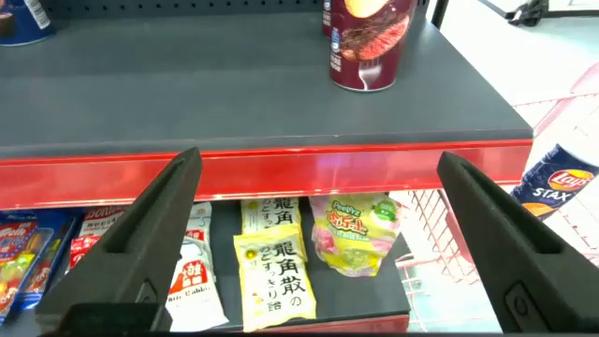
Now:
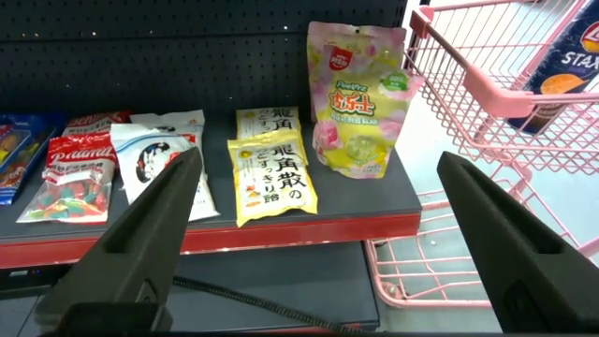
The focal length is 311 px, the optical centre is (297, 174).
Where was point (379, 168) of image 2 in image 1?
[372, 269]
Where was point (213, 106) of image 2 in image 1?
hidden
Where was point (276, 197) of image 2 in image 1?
[279, 304]
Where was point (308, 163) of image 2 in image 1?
[307, 259]
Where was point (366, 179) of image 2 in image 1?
[360, 277]
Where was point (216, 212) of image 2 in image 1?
[225, 319]
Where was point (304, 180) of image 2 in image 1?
[304, 283]
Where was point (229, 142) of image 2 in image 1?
[235, 238]
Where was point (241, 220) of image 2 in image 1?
[248, 329]
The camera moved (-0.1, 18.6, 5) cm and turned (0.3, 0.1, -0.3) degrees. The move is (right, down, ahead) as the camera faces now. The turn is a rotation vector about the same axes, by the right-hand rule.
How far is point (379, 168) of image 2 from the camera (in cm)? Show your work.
In image 1: (372, 269)
Lens distortion: small
With the camera's turn undone = (372, 269) rotated by (-0.3, -0.1, 0.3) degrees = (371, 271)
Disparity in y = 271 - 168 = 103 px
Pixels from centre = 271 - 174 = 97 px
Depth = (focal length * move down - pixels from centre * move ahead) / disparity = (311 * 18.6 - 97 * 5) / 103 = (5784.6 - 485) / 103 = 5299.6 / 103 = 51.5 cm
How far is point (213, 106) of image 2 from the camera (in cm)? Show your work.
In image 1: hidden, so can't triangulate
Depth ≈ 62.6 cm
